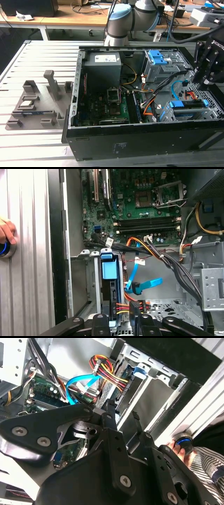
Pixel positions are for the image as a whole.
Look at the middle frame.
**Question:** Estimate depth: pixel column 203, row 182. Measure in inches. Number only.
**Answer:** 9.7

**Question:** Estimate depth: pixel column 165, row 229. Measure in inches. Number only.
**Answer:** 12.9

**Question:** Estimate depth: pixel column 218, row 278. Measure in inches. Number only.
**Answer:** 7.6

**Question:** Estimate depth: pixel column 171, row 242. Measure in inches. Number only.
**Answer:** 13.5

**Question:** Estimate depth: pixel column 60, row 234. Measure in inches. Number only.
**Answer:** 8.2

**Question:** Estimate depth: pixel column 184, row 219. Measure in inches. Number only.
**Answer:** 13.6

